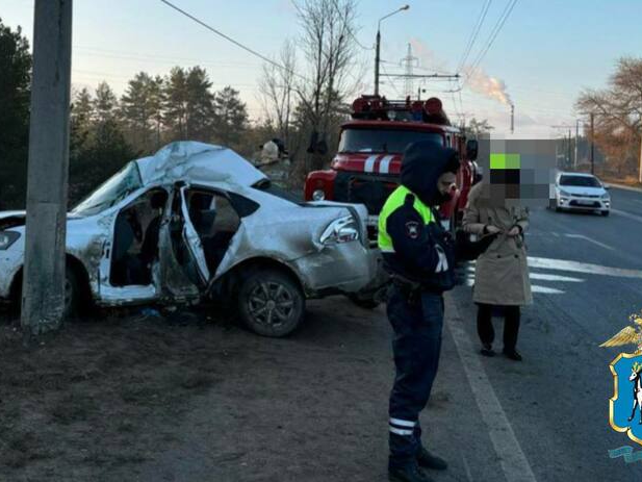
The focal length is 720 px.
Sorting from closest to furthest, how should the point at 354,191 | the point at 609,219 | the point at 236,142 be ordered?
1. the point at 354,191
2. the point at 609,219
3. the point at 236,142

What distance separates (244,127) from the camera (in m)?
60.7

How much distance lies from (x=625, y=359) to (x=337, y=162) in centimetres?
704

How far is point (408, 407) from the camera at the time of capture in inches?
152

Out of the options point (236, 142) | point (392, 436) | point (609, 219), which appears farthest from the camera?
point (236, 142)

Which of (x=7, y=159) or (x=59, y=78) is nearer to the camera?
(x=59, y=78)

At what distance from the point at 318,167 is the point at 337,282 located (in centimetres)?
1831

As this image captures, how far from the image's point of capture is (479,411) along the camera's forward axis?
5.15m

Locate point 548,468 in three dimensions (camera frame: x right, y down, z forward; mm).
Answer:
(1315, 1318, 4223)

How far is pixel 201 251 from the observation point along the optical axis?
23.3 ft

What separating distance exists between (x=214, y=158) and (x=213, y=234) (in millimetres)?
912

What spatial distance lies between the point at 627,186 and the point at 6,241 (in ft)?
209

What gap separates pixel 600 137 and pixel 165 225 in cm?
7749

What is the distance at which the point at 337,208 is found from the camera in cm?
732

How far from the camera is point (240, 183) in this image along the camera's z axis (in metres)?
7.41

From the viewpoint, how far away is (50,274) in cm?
611

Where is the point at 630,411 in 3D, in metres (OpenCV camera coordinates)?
(1.95, 1.08, 4.65)

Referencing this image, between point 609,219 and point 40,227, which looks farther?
point 609,219

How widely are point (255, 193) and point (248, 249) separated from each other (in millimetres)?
655

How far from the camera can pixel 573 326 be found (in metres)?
8.02

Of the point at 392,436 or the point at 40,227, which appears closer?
the point at 392,436

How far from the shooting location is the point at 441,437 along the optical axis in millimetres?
4613

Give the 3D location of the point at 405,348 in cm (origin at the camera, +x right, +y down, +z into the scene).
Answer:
(45, 57, 388)
